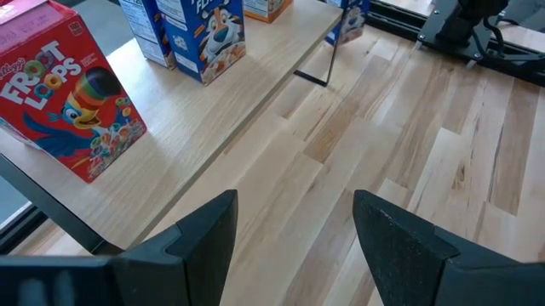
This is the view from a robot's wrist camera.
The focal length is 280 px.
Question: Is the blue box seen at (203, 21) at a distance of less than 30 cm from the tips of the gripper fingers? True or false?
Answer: true

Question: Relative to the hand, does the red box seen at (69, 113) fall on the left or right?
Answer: left

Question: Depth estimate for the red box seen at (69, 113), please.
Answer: approximately 19.5 cm

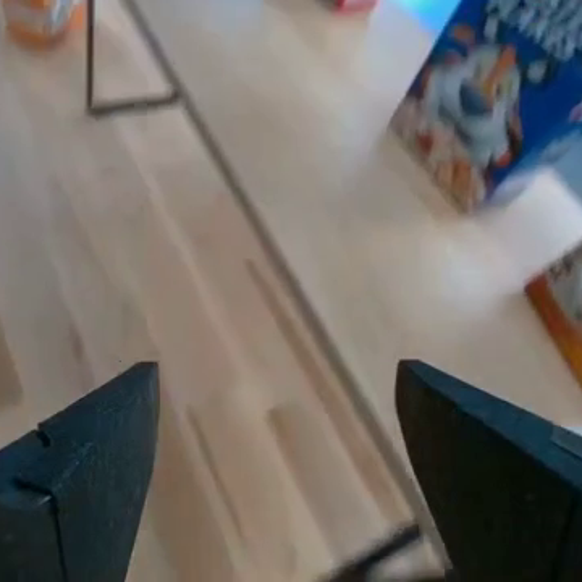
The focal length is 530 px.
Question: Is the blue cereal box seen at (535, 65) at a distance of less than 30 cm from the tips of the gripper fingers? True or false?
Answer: true

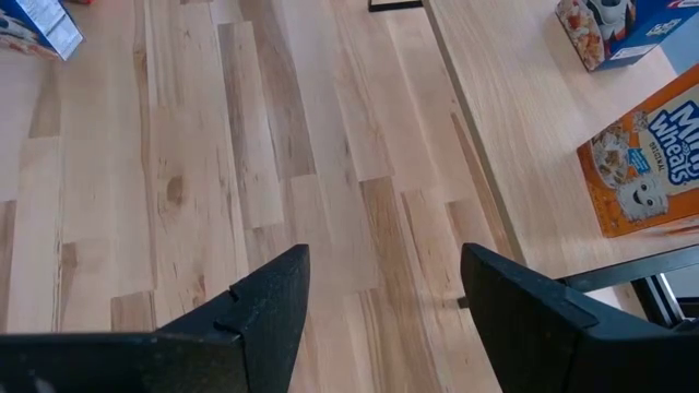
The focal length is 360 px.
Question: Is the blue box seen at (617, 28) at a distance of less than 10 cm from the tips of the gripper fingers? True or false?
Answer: false

